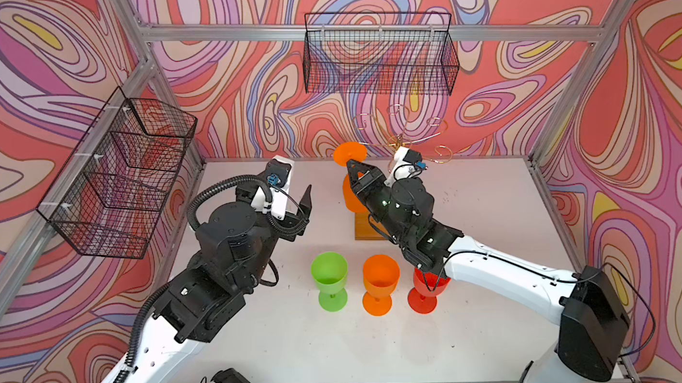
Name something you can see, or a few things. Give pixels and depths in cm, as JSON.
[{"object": "green wine glass", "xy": [331, 270], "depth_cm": 83.8}]
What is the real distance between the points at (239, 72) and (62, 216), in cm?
59.2
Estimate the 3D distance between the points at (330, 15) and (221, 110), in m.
0.461
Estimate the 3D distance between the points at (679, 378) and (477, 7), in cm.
95.0
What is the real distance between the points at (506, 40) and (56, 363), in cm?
127.0
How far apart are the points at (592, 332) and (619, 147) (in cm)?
66.0
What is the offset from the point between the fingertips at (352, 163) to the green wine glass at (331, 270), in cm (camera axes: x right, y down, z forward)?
-5.0, 24.7, 9.0
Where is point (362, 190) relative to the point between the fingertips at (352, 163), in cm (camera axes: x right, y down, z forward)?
1.9, 5.9, -9.1
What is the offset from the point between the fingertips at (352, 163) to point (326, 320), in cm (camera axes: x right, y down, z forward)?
-6.5, 38.1, 13.5
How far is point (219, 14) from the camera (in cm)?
90.9
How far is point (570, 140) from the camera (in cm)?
110.7
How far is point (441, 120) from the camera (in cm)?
118.8
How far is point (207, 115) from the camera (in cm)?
113.7
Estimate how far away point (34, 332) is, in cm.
61.7
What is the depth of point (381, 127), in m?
1.198
